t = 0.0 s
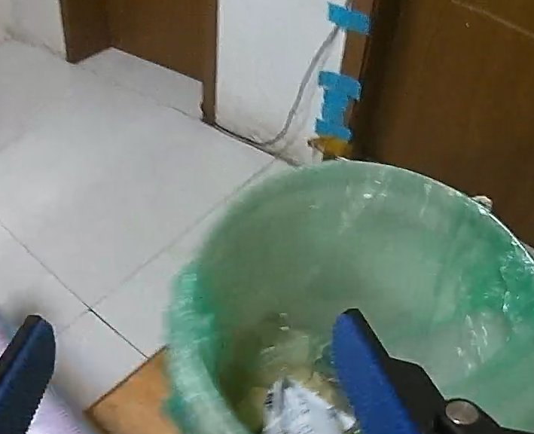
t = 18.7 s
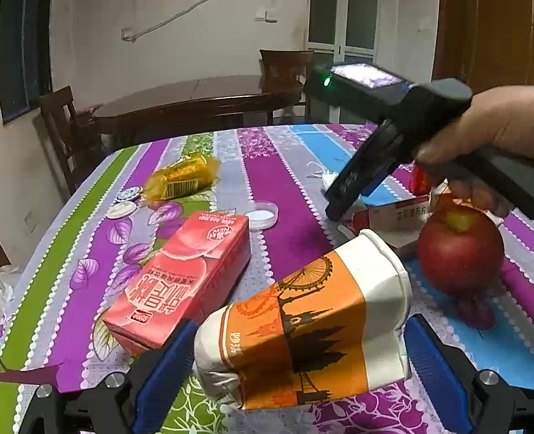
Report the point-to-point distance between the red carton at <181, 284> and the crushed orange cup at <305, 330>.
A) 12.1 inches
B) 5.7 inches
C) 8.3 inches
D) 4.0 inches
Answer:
D
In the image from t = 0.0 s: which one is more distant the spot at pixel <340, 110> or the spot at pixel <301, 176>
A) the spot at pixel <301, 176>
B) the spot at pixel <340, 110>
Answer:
B
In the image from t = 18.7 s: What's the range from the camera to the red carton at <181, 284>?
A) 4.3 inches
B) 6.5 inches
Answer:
B
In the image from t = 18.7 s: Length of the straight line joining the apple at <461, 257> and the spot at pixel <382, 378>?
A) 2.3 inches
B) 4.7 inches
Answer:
B
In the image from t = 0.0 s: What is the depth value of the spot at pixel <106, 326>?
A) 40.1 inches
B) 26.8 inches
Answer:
A
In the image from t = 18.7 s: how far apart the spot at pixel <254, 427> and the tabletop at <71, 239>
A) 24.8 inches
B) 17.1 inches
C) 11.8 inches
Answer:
C
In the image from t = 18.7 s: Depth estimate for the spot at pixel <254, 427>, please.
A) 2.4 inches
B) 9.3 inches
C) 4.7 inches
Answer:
C
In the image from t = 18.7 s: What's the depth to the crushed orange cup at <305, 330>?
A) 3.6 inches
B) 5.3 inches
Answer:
A
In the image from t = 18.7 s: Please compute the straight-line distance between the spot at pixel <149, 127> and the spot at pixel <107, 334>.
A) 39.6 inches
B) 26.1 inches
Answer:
A
